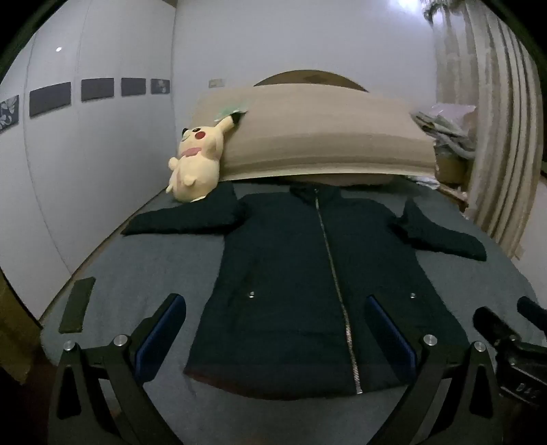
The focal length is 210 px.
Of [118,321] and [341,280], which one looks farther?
[341,280]

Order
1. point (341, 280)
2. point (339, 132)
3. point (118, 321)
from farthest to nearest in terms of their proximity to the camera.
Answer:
point (339, 132)
point (341, 280)
point (118, 321)

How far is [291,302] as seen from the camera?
35.6 centimetres

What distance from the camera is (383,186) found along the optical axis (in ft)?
2.991

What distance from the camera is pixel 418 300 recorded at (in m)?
0.344

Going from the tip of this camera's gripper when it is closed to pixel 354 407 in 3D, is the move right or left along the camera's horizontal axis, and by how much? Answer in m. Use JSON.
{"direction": "right", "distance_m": 0.115}

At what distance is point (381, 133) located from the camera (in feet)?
2.475

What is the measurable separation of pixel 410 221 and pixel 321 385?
52.8cm

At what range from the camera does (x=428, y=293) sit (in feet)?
1.165

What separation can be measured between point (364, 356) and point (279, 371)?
0.429 feet

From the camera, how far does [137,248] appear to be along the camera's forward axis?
17.99 inches

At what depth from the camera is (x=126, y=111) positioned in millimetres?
1145

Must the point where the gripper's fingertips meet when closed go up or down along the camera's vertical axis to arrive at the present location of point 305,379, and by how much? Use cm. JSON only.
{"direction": "down", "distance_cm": 16.5}

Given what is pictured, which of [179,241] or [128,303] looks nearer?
[128,303]

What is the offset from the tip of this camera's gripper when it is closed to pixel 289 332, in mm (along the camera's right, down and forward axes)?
(26, 118, 171)

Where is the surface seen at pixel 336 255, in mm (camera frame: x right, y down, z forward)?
(145, 47, 462)

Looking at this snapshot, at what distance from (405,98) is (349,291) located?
2.081 meters

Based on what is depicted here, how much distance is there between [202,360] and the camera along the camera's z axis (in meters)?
0.254

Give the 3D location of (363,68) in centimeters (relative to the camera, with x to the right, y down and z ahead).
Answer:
(84.8, -154.5, 136.8)

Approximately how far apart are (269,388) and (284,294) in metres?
0.175

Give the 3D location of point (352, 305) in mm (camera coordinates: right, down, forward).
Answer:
(146, 128, 346)

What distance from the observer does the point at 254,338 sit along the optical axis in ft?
0.953

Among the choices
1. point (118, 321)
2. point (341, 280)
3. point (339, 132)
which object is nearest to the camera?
point (118, 321)

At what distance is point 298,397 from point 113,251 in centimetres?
54.1

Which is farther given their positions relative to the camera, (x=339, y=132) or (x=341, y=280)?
(x=339, y=132)

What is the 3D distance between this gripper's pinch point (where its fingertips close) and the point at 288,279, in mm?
277

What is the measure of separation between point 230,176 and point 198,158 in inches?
9.18
